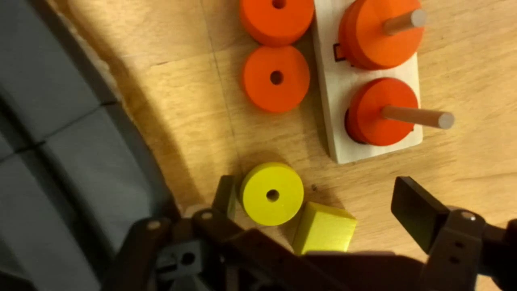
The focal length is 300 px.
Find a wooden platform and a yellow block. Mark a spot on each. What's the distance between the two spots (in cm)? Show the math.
Wooden platform: pixel (337, 97), depth: about 16.2 cm
Yellow block: pixel (329, 230), depth: about 17.2 cm
Difference across the image: about 7.6 cm
Depth difference = 17.2 - 16.2 = 1.0 cm
Total distance = sqrt(difference across the image^2 + depth difference^2) = sqrt(7.6^2 + 1.0^2) = 7.7 cm
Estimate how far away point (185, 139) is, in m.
0.166
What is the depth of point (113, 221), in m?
0.127
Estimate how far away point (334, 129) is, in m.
0.166
